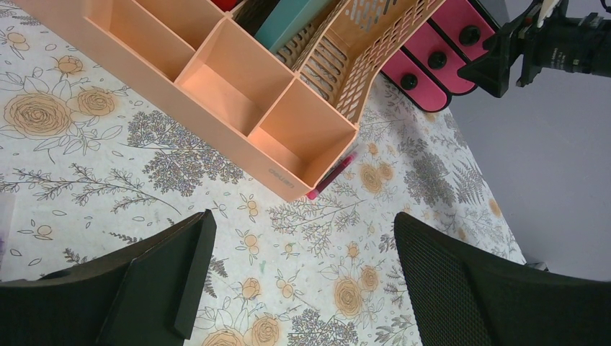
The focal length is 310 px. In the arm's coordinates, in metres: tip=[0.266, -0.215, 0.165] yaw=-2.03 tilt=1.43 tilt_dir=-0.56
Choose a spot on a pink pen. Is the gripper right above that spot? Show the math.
Pink pen: at (351, 158)
Going straight down, the gripper lands at: (199, 273)
Error right in the picture ≈ 0.173 m
Error up in the picture ≈ 0.174 m
Picture right, in the arm's axes = (cos(yaw), sin(yaw)) = (cos(-2.03), sin(-2.03)) = (-0.443, -0.896)
Picture up, in the arm's axes = (-sin(yaw), cos(yaw)) = (0.896, -0.443)
Move = error right * picture right + error up * picture up = 0.173 * (-0.443, -0.896) + 0.174 * (0.896, -0.443) = (0.079, -0.232) m
Goal = tip + move = (0.266, -0.215) + (0.079, -0.232) = (0.345, -0.447) m
Distance to move = sqrt(0.079^2 + (-0.232)^2) = 0.245 m
Lined up (within 0.02 m)? 0.245 >= 0.02, so no
